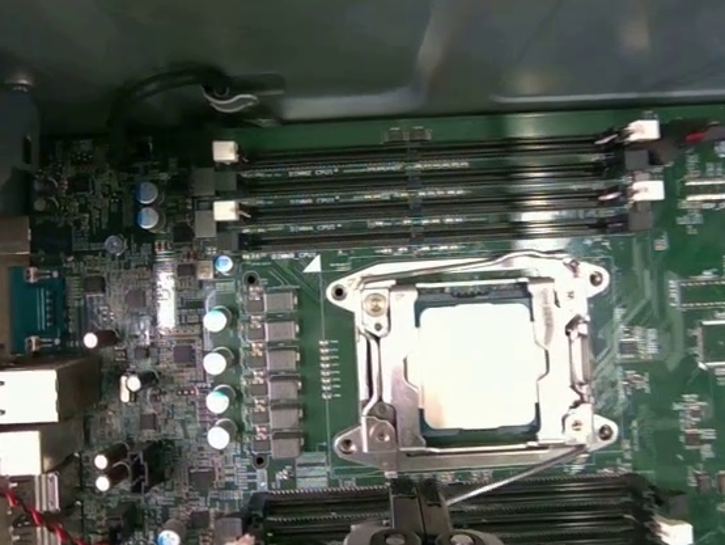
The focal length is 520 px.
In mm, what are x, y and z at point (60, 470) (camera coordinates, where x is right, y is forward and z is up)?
(-104, 174, -68)

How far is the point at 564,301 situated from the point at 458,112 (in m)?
0.079

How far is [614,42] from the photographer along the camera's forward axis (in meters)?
0.143

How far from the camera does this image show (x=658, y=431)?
19.3 centimetres

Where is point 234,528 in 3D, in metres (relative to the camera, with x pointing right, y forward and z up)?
(-0.042, 0.171, -0.085)

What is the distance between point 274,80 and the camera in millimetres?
162

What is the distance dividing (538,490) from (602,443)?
2.9 centimetres

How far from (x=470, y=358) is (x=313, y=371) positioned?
0.056 m

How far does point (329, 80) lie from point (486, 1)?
0.196ft

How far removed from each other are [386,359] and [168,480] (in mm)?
92

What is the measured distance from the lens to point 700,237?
194 mm

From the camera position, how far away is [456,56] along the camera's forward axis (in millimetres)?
151

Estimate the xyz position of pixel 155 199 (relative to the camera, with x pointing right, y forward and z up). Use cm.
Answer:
(-7.4, 18.1, 2.6)

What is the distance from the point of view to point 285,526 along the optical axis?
0.184 meters

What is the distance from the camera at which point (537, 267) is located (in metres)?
0.190

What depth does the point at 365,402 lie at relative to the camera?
0.608 ft

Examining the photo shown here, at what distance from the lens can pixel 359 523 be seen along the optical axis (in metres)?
0.186

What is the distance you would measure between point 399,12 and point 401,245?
3.32 inches
